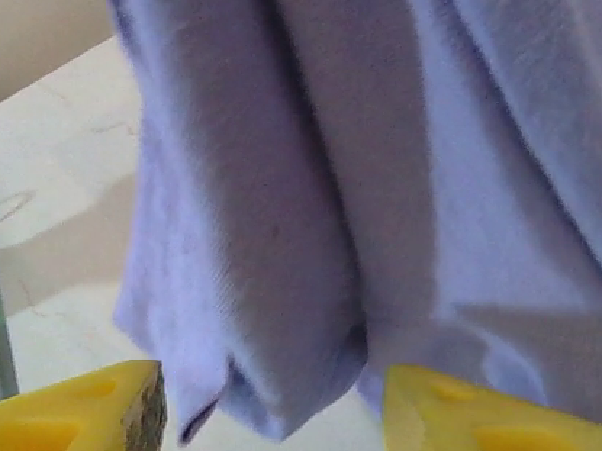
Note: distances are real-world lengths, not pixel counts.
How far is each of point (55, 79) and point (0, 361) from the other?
12.77 inches

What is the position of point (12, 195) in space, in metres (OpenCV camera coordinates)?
(-0.248, -0.026, 0.473)

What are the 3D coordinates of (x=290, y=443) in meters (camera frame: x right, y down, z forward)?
(-0.005, 0.105, 0.284)

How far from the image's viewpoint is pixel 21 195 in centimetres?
46.8

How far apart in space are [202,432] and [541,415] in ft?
0.826

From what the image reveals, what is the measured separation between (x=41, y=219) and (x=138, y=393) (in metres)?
0.406

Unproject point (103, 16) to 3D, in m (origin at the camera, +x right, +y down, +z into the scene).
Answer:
(-0.236, -0.250, 0.651)

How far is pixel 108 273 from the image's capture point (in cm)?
38.6

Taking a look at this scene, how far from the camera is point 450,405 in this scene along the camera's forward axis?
79 millimetres

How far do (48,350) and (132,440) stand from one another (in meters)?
0.318

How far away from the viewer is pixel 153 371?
0.088 meters

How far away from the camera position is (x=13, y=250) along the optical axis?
428 millimetres

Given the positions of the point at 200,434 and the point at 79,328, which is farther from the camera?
the point at 79,328

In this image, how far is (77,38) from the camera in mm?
649

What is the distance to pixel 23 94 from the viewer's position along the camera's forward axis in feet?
1.881

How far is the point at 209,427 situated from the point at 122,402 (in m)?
0.240

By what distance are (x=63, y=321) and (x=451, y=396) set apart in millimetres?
342

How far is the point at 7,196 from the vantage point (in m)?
0.472

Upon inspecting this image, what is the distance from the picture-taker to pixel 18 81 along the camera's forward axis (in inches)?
25.27
